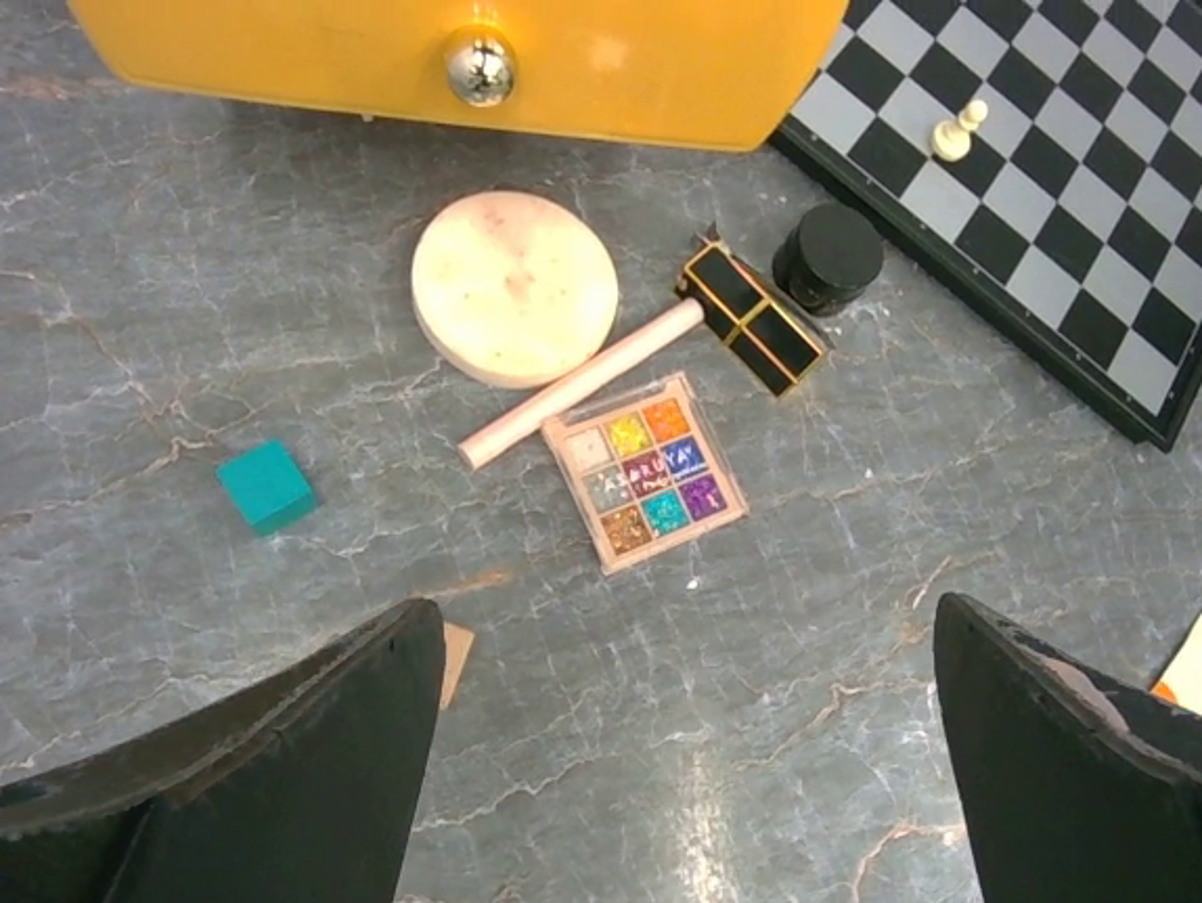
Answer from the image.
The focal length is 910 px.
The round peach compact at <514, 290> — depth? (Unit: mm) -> 391 mm.
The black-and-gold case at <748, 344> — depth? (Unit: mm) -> 417 mm.
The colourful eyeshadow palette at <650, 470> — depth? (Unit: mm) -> 394 mm.
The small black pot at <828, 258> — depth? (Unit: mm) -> 423 mm.
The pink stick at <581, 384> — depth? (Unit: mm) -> 392 mm.
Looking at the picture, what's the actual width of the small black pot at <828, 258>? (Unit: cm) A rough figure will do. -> I'd say 4 cm.
